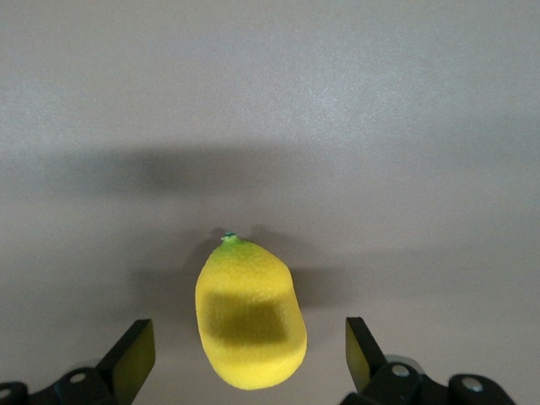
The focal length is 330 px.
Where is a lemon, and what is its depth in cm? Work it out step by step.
Pixel: (251, 328)
Edge pixels: (225, 235), (267, 386)
Span in the image = √((267 − 225)² + (386 − 235)²) = 157 px
Actual span ≈ 8.6 cm
Distance from the camera = focal length × actual span ÷ span in the image = 330 × 8.6 ÷ 157 = 18.1 cm
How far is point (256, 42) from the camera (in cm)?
18.6
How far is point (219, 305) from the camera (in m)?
0.17
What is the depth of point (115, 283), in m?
0.22
